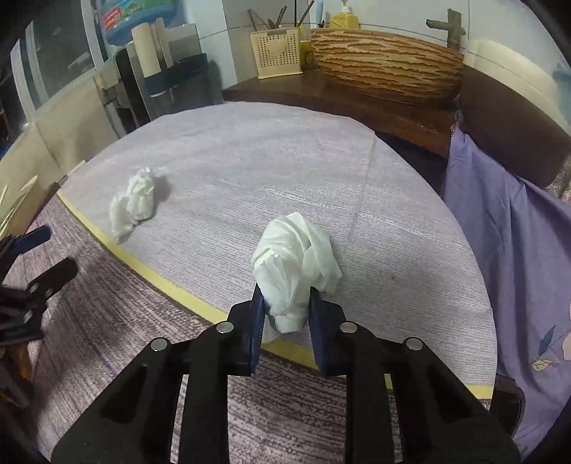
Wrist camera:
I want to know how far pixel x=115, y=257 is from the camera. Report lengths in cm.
17.2
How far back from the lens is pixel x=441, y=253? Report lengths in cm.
14.4
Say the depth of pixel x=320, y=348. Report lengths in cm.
7.1
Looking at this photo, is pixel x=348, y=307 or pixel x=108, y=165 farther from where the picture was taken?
pixel x=108, y=165
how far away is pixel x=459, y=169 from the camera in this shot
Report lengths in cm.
25.5
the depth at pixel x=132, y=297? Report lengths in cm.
14.5
